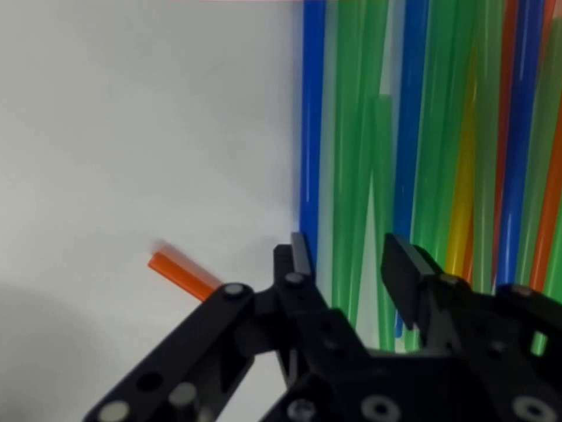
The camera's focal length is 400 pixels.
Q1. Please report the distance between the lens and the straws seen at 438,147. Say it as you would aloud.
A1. Seventeen centimetres.

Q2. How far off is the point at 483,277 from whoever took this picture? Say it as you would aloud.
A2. Nineteen centimetres.

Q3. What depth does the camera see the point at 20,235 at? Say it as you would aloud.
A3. Seventeen centimetres.

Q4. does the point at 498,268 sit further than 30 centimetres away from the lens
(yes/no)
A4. No.

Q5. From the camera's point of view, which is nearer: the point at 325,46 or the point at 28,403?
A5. The point at 325,46.

